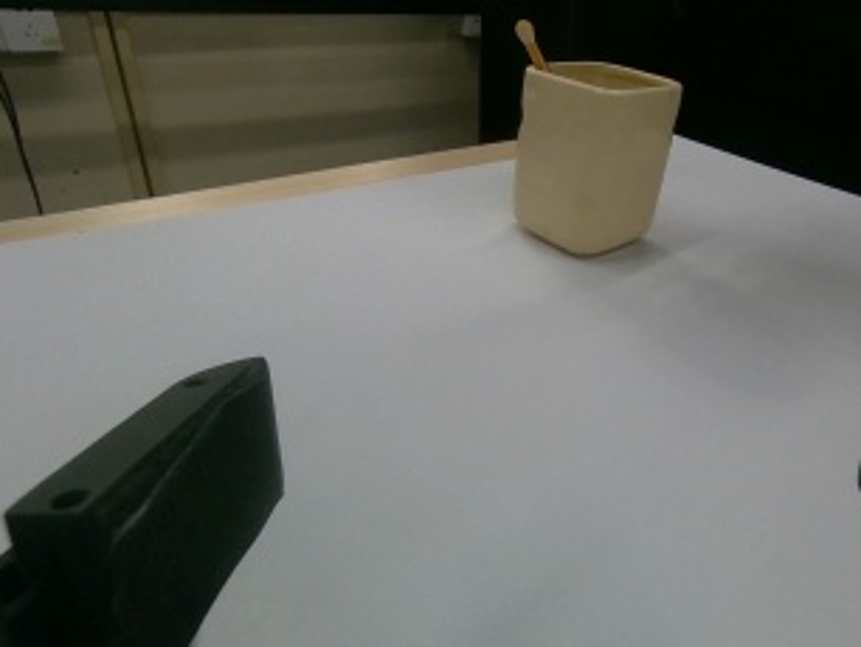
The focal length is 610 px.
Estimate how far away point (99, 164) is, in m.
1.30
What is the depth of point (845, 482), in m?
0.26
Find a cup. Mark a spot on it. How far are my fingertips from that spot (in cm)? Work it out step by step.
Where the fingertips would meet: at (562, 378), depth ≈ 11.4 cm
Cup: at (597, 105), depth ≈ 35.7 cm
Ahead = object depth − fingertip depth = 35.7 − 11.4 = 24.3 cm
Right of the fingertips ≈ 4.2 cm
Down from the fingertips ≈ -14.4 cm
Straight-line distance = √(ahead² + right² + down²) = √(24.3² + 4.2² + (-14.4)²) = 28.6 cm
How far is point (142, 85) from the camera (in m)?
1.30
